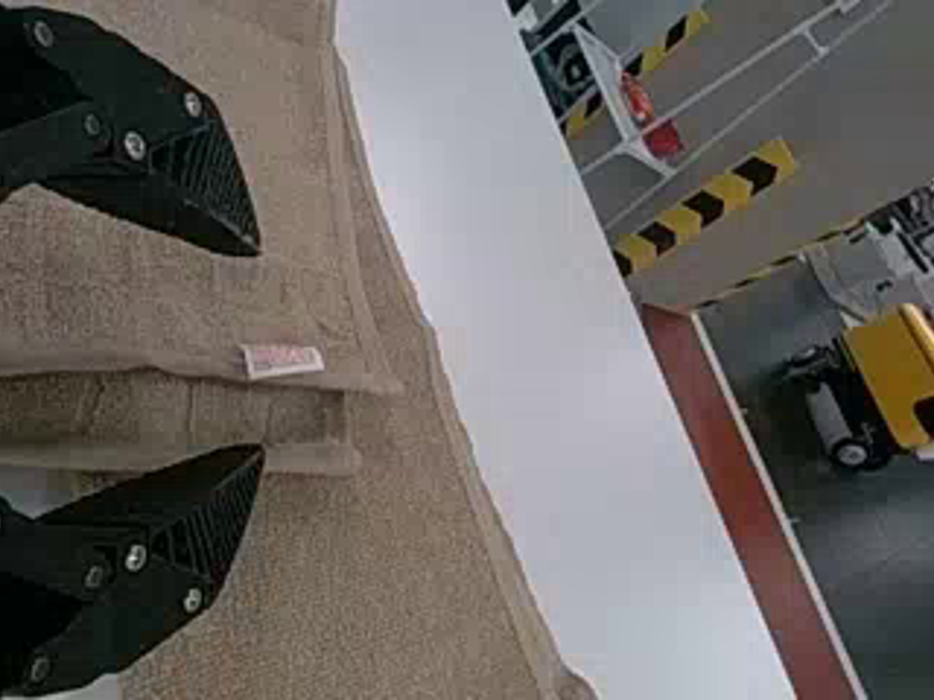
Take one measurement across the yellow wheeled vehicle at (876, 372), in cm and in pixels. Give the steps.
Physical size ~ 73.5 cm
Endpoints: (855, 327), (912, 448)
Apparent size = sqrt((912 - 855)**2 + (448 - 327)**2) = 134 px
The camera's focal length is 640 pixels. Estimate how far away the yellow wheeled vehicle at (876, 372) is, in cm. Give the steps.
Depth = focal length * physical size / apparent size = 640 * 73.5 / 134 = 351.0 cm
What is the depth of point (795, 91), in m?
1.942
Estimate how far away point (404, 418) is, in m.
0.291
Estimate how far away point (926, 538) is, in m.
4.523
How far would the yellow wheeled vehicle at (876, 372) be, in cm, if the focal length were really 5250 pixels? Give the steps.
Depth = focal length * physical size / apparent size = 5250 * 73.5 / 134 = 2879.7 cm
